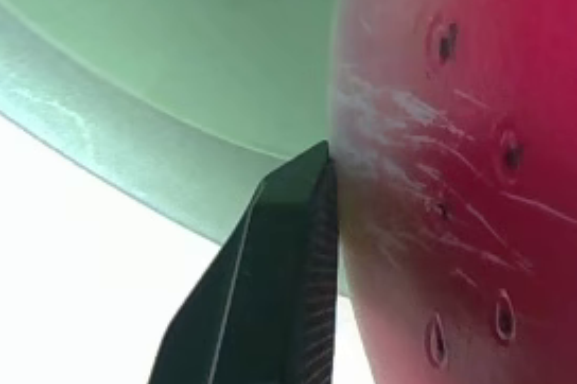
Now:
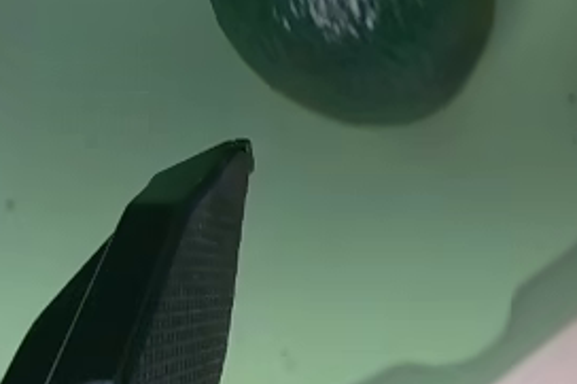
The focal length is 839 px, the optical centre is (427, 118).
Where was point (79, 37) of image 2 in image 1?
out of view
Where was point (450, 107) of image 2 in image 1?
out of view
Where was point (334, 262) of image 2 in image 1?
out of view
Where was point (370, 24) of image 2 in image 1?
out of view
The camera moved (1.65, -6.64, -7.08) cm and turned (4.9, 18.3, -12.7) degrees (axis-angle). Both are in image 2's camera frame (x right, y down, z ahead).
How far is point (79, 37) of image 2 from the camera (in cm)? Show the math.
Same point in image 1: out of view, so can't triangulate
Depth by eye ≈ 19.0 cm
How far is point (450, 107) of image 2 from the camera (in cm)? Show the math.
Same point in image 1: out of view, so can't triangulate
Depth by eye ≈ 21.9 cm
